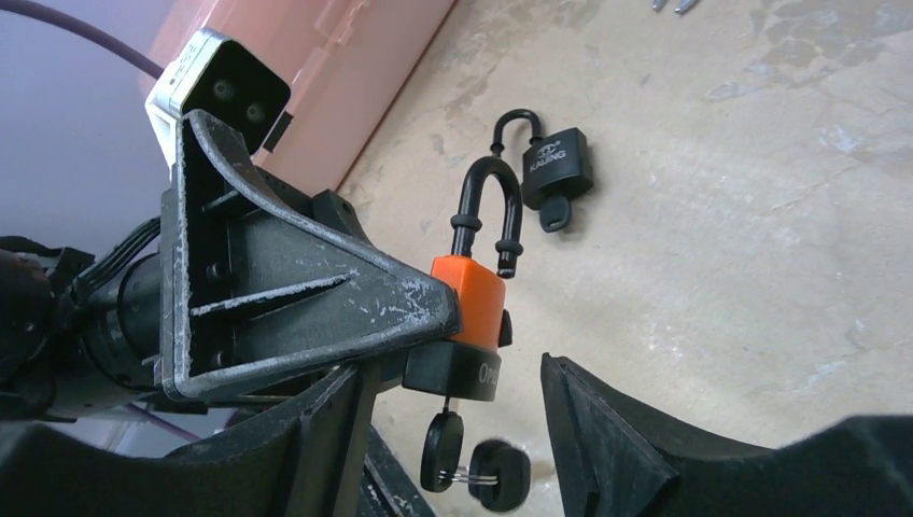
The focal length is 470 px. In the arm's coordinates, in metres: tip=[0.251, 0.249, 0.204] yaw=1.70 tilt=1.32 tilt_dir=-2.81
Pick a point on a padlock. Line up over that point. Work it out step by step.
Padlock: pixel (454, 365)
Where the gripper would land: (459, 347)
Offset right in the picture ≈ 0.006 m
Offset up in the picture ≈ -0.009 m
Picture right, in the arm's axes = (cos(yaw), sin(yaw)) = (cos(1.70), sin(1.70)) = (-0.129, 0.992)
Picture up, in the arm's axes = (-sin(yaw), cos(yaw)) = (-0.992, -0.129)
Move = offset right * picture right + offset up * picture up = 0.006 * (-0.129, 0.992) + (-0.009) * (-0.992, -0.129) = (0.008, 0.007) m
Target = tip + move = (0.251, 0.249) + (0.008, 0.007) = (0.259, 0.256) m
Length of the move = sqrt(0.008^2 + 0.007^2) = 0.011 m
Lined up before the move (within 0.02 m)? 0.011 < 0.02, so yes
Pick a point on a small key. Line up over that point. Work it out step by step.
Small key: pixel (441, 451)
Where the gripper would land: (459, 347)
Offset right in the picture ≈ -0.010 m
Offset up in the picture ≈ -0.031 m
Picture right, in the arm's axes = (cos(yaw), sin(yaw)) = (cos(1.70), sin(1.70)) = (-0.129, 0.992)
Picture up, in the arm's axes = (-sin(yaw), cos(yaw)) = (-0.992, -0.129)
Move = offset right * picture right + offset up * picture up = -0.010 * (-0.129, 0.992) + (-0.031) * (-0.992, -0.129) = (0.032, -0.006) m
Target = tip + move = (0.251, 0.249) + (0.032, -0.006) = (0.283, 0.243) m
Length of the move = sqrt(0.032^2 + (-0.006)^2) = 0.033 m
Lined up before the move (within 0.02 m)? 0.033 >= 0.02, so no
